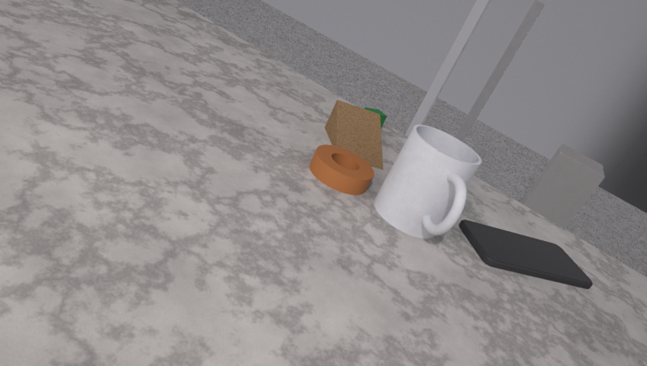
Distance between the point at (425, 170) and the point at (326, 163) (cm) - 10.0 cm
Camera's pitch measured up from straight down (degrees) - 64°
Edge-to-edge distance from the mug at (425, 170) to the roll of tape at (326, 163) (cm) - 1.2 cm
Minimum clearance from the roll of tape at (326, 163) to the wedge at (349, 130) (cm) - 1.7 cm
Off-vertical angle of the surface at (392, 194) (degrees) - 0°
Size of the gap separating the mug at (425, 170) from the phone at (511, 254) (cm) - 3.4 cm
